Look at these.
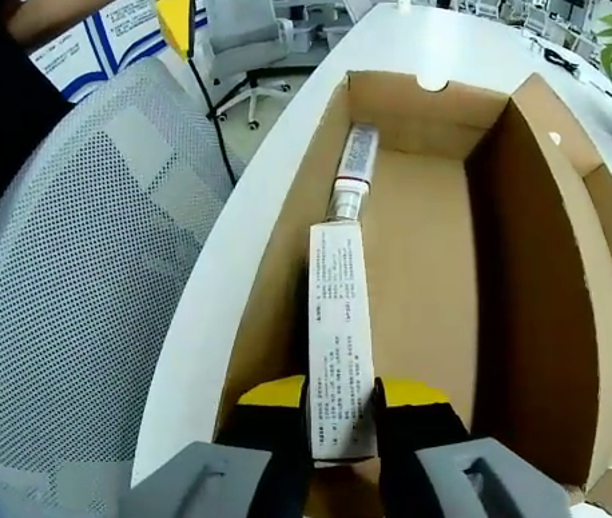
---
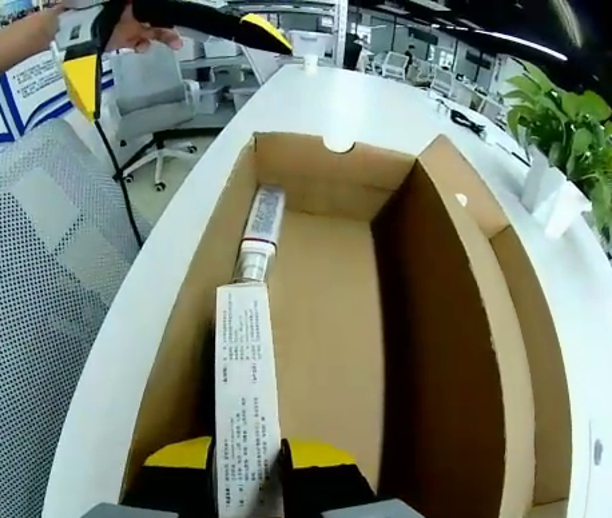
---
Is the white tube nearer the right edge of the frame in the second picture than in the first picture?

no

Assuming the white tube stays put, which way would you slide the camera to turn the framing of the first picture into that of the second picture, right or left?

right

